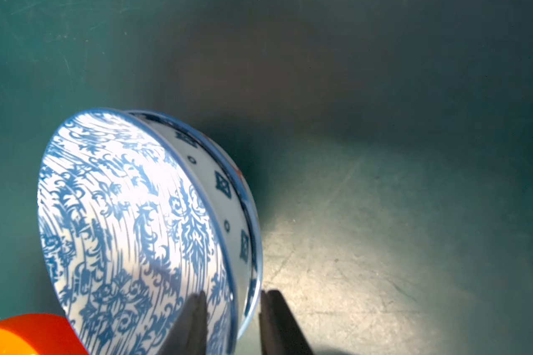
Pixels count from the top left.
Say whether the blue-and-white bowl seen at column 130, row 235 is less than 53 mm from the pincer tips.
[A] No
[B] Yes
[A] No
